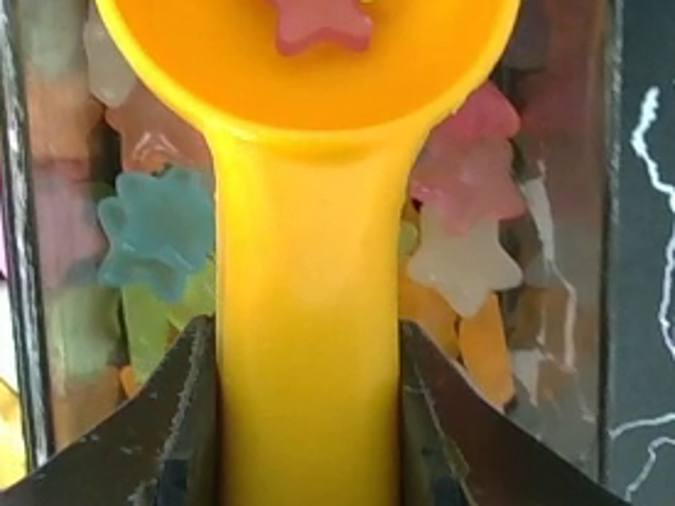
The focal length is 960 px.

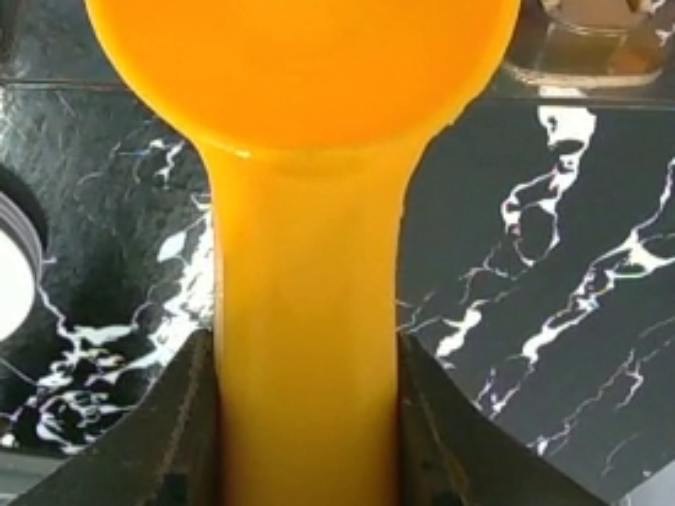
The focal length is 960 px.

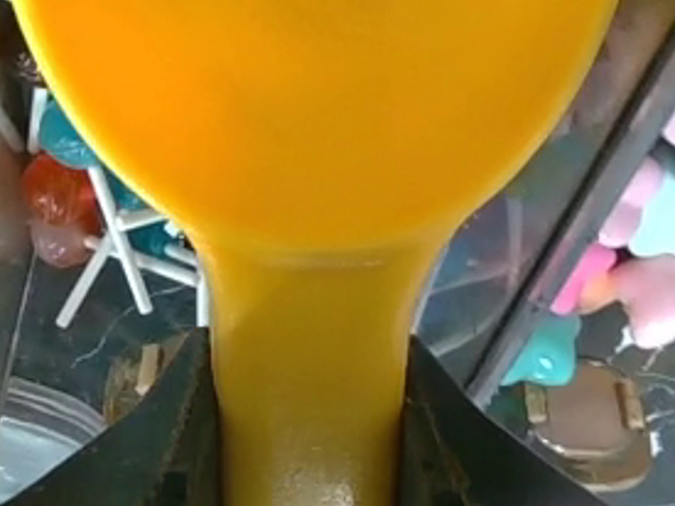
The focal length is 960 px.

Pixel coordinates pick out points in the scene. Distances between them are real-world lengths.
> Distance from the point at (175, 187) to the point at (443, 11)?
Somewhere around 3.4 cm.
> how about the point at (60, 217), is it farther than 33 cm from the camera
no
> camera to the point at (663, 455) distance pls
31.4 cm from the camera.
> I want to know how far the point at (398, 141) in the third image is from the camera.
10.5 cm, roughly.
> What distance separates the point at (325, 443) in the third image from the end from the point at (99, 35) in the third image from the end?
Approximately 8.6 cm.
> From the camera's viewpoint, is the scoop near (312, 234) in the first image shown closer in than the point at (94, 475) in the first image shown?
no
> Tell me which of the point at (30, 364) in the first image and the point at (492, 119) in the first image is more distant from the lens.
The point at (492, 119) in the first image is deeper.
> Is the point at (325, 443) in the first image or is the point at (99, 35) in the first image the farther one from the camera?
My answer is the point at (99, 35) in the first image.
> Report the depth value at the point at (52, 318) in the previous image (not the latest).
33.1 cm, roughly.
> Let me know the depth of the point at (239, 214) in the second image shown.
11.6 cm from the camera.
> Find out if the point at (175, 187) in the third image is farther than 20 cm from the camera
no
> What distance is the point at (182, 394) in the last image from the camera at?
Depth: 11.2 cm.
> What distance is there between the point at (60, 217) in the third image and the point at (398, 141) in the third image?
10.7 cm
